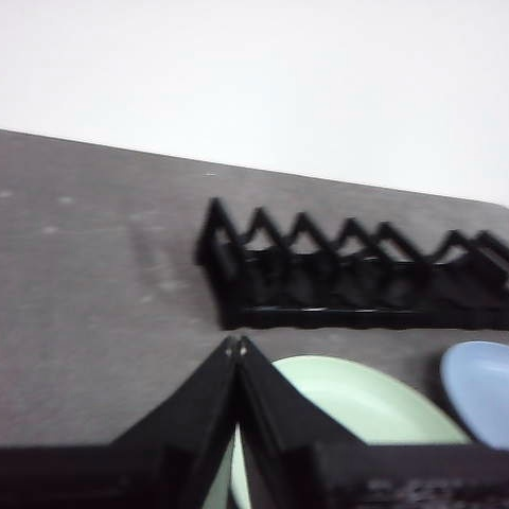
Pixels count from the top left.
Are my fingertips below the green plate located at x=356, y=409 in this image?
No
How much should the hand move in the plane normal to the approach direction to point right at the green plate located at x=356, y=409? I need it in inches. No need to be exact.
Right by 4 inches and down by 7 inches
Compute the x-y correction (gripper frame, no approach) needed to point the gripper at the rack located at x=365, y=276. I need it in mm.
Right by 147 millimetres and down by 143 millimetres
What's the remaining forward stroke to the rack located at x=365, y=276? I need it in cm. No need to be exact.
39 centimetres
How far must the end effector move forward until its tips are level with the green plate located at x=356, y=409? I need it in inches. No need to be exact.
8 inches
